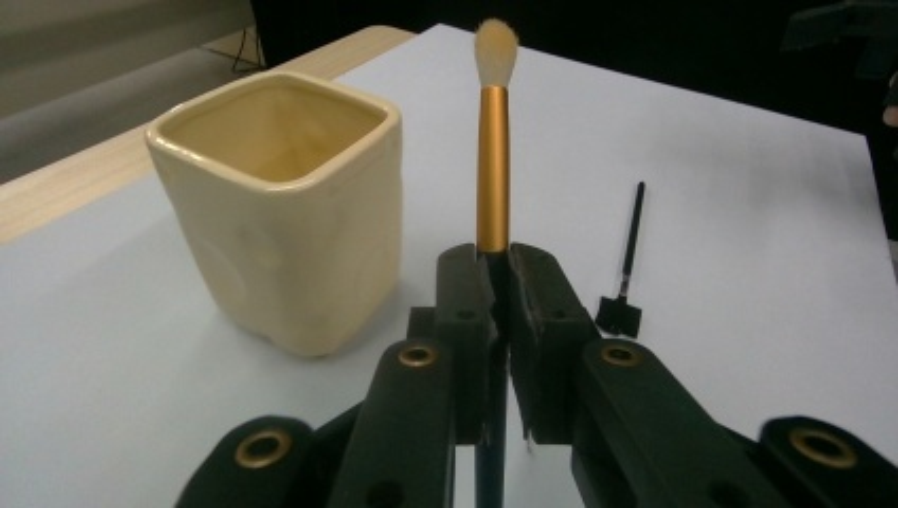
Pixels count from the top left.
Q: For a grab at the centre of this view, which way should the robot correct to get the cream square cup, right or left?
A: left
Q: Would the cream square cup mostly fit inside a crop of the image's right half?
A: no
